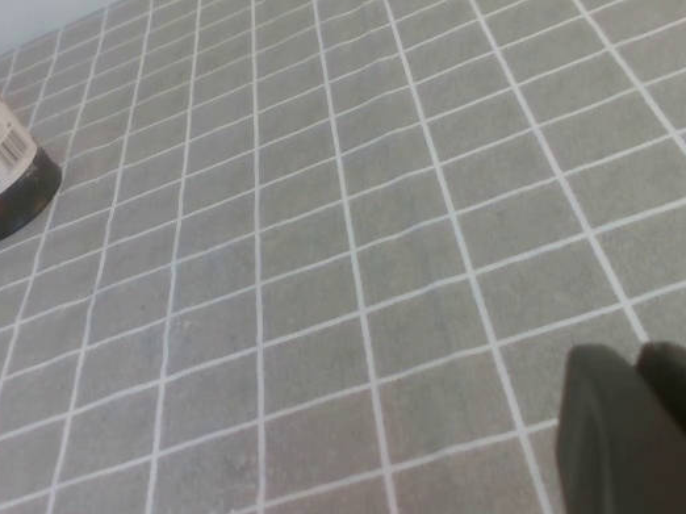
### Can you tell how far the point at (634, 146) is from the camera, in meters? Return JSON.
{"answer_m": 0.337}

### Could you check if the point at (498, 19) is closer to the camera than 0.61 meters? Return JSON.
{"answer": true}

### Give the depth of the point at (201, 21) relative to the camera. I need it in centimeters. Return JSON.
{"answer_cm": 62.0}

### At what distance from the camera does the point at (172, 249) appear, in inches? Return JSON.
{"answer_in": 16.6}

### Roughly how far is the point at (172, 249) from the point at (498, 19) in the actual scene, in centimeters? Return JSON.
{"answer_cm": 22.2}

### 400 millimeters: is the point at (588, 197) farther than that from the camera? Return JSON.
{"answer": false}

